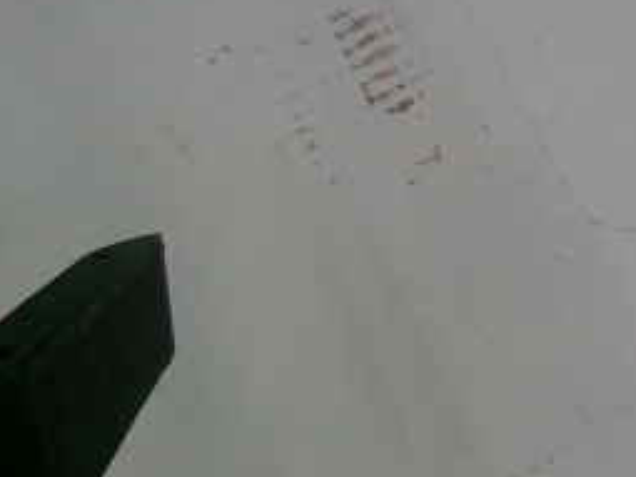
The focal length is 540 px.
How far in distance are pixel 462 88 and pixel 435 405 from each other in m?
0.17

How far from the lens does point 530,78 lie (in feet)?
0.97

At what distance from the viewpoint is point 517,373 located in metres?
0.27

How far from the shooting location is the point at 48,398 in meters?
0.06

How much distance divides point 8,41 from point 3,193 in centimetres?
8.9

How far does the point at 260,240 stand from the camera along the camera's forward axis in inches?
11.21

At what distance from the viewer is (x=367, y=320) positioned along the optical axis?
0.898 ft

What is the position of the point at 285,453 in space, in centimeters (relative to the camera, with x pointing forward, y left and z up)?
(26.4, 1.5, -10.2)

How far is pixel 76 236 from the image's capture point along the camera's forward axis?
0.953 feet

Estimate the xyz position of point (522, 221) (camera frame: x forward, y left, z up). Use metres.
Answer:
(0.279, -0.109, 0.009)

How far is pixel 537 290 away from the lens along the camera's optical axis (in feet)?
0.89

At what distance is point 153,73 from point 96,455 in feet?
0.88

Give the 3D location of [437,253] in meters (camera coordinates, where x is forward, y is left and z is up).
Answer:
(0.278, -0.063, -0.008)

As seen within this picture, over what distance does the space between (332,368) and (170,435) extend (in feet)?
0.27

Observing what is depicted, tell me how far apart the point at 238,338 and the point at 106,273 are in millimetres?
200

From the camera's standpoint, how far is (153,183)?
294 millimetres

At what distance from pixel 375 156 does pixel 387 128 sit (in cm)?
1.7

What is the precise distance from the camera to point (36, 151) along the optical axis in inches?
11.85
